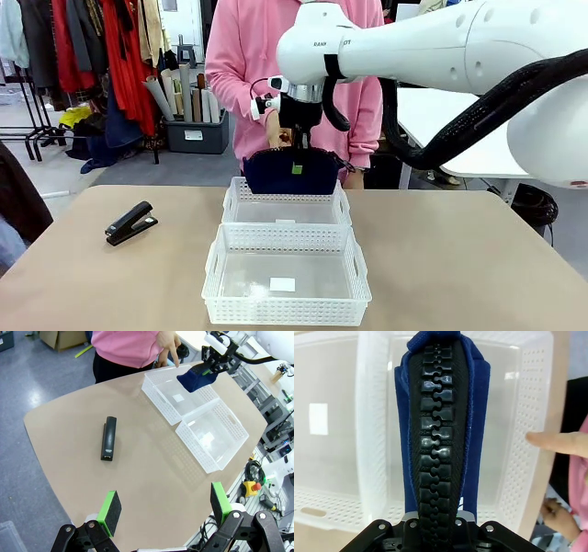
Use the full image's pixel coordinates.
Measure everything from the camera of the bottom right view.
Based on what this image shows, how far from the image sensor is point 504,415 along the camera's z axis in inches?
11.56

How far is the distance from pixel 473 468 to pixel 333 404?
0.825 feet

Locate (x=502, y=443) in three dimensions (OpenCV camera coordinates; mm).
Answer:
(93, 3, 306)

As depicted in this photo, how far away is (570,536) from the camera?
395 millimetres

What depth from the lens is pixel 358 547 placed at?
85 mm

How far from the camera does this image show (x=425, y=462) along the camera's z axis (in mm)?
79

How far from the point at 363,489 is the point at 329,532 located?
0.718ft

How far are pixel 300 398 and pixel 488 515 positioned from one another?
36.7cm

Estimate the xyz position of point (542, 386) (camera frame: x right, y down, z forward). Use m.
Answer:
(0.120, -0.065, 0.219)

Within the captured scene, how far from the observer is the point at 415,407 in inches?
3.05

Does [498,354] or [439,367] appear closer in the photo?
[439,367]

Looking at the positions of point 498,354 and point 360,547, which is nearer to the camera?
point 360,547

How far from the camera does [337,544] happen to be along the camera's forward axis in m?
0.368

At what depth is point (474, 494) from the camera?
138mm

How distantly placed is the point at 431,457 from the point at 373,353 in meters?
0.194

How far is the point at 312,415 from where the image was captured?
0.290 meters

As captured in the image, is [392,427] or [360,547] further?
[392,427]
